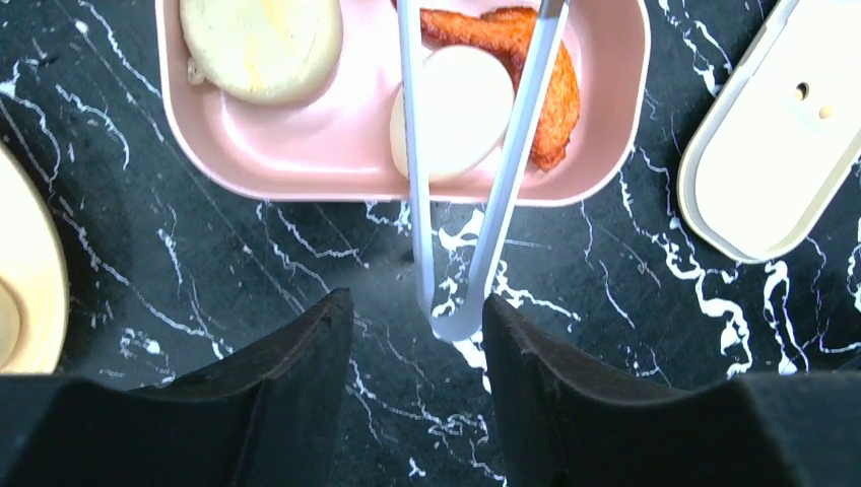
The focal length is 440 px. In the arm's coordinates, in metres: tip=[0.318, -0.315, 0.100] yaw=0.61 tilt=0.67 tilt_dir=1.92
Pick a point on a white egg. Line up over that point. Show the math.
White egg: pixel (467, 90)
Where the gripper would land: (385, 245)
Gap right in the image: about 0.028 m
Gap up in the image: about 0.072 m
Image right, in the arm's axes = (cos(yaw), sin(yaw)) = (cos(0.61), sin(0.61)) = (0.820, 0.573)
Image up, in the arm's axes = (-sin(yaw), cos(yaw)) = (-0.573, 0.820)
Move = gap right * image right + gap up * image up = 0.028 * (0.820, 0.573) + 0.072 * (-0.573, 0.820) = (-0.018, 0.075) m
Target = tip + move = (0.318, -0.315) + (-0.018, 0.075) = (0.300, -0.240) m
Length of the move = sqrt((-0.018)^2 + 0.075^2) = 0.077 m
Lined up before the move (within 0.02 m)? 0.077 >= 0.02, so no
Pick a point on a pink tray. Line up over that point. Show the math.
Pink tray: pixel (282, 154)
Where the gripper would land: (385, 245)
Gap right in the image: about -0.048 m
Gap up in the image: about 0.047 m
Image right, in the arm's axes = (cos(yaw), sin(yaw)) = (cos(0.61), sin(0.61)) = (0.820, 0.573)
Image up, in the arm's axes = (-sin(yaw), cos(yaw)) = (-0.573, 0.820)
Move = gap right * image right + gap up * image up = -0.048 * (0.820, 0.573) + 0.047 * (-0.573, 0.820) = (-0.066, 0.011) m
Target = tip + move = (0.318, -0.315) + (-0.066, 0.011) = (0.252, -0.304) m
Length of the move = sqrt((-0.066)^2 + 0.011^2) = 0.067 m
Lined up before the move (within 0.02 m)? 0.067 >= 0.02, so no
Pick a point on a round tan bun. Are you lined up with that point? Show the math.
Round tan bun: pixel (264, 43)
Where the gripper would land: (385, 245)
Gap right in the image: about -0.048 m
Gap up in the image: about 0.086 m
Image right, in the arm's axes = (cos(yaw), sin(yaw)) = (cos(0.61), sin(0.61)) = (0.820, 0.573)
Image up, in the arm's axes = (-sin(yaw), cos(yaw)) = (-0.573, 0.820)
Move = gap right * image right + gap up * image up = -0.048 * (0.820, 0.573) + 0.086 * (-0.573, 0.820) = (-0.089, 0.043) m
Target = tip + move = (0.318, -0.315) + (-0.089, 0.043) = (0.229, -0.272) m
Length of the move = sqrt((-0.089)^2 + 0.043^2) = 0.099 m
Lined up (within 0.02 m)? 0.099 >= 0.02, so no
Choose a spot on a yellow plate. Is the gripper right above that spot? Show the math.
Yellow plate: pixel (34, 279)
Where the gripper would land: (385, 245)
Gap right in the image: about -0.154 m
Gap up in the image: about -0.006 m
Image right, in the arm's axes = (cos(yaw), sin(yaw)) = (cos(0.61), sin(0.61)) = (0.820, 0.573)
Image up, in the arm's axes = (-sin(yaw), cos(yaw)) = (-0.573, 0.820)
Move = gap right * image right + gap up * image up = -0.154 * (0.820, 0.573) + (-0.006) * (-0.573, 0.820) = (-0.123, -0.093) m
Target = tip + move = (0.318, -0.315) + (-0.123, -0.093) = (0.195, -0.408) m
Length of the move = sqrt((-0.123)^2 + (-0.093)^2) = 0.154 m
Lined up (within 0.02 m)? 0.154 >= 0.02, so no
